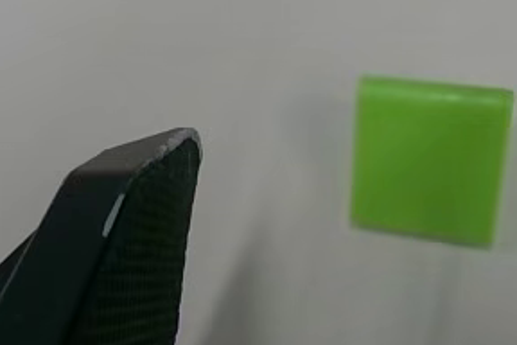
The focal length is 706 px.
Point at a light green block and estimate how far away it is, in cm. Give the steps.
Location: (433, 159)
Edges: (420, 237), (437, 81)
Size in pixels = √((437 − 420)² + (237 − 81)²) = 157 px
True size ≈ 3.1 cm
Depth = focal length × true size ÷ size in pixels = 706 × 3.1 ÷ 157 = 13.9 cm
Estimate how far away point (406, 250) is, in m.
0.137
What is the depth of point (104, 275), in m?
0.063
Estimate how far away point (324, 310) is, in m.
0.130
